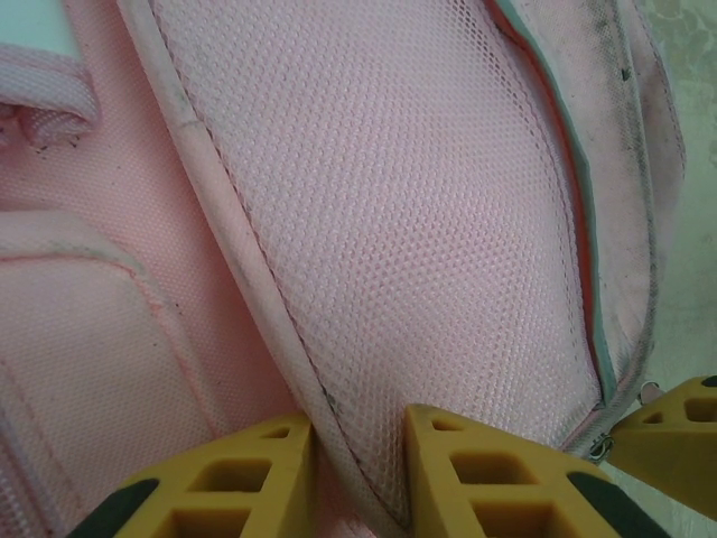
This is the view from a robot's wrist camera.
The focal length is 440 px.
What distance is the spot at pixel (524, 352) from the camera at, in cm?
Roughly 11.4 cm
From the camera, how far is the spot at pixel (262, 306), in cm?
Roughly 8.1 cm
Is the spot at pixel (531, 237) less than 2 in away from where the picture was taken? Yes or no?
No
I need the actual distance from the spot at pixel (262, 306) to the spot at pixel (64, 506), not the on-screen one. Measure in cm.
Roughly 4.7 cm
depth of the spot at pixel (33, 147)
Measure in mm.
Roughly 83 mm
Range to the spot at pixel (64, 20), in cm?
Roughly 8.1 cm
